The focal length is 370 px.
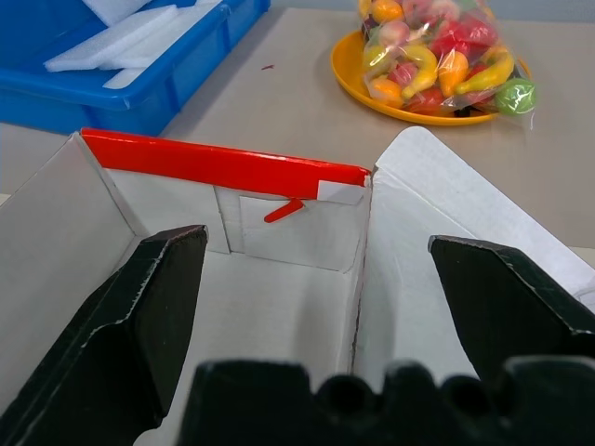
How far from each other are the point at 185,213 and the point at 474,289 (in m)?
0.17

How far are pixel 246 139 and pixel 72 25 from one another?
1.105 feet

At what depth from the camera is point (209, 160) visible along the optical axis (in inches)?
7.43

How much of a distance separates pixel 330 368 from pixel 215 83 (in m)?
0.31

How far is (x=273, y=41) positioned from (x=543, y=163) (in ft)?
1.06

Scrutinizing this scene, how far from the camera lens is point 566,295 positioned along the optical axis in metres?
0.06

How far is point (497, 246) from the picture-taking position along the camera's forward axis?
0.262 ft

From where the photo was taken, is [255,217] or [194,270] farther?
[255,217]

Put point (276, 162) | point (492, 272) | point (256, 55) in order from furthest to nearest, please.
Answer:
1. point (256, 55)
2. point (276, 162)
3. point (492, 272)

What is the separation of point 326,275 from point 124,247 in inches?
5.09

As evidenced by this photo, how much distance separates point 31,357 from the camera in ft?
0.57

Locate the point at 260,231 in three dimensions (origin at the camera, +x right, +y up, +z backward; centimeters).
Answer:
(-2.0, -0.7, -21.9)

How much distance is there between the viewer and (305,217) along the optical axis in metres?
0.20

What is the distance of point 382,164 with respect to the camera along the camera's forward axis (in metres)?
0.15

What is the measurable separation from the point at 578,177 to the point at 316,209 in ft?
0.73

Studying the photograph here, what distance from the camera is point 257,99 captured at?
353 mm

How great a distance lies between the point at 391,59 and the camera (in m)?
0.32

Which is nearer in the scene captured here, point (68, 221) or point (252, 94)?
point (68, 221)

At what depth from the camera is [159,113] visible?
318 mm

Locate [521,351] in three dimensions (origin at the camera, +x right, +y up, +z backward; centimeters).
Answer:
(4.2, -2.4, -6.6)

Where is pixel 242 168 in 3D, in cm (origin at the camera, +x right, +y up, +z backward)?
(-2.6, 2.6, -18.6)

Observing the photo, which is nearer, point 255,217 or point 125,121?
point 255,217

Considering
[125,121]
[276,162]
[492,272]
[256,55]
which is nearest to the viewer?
[492,272]
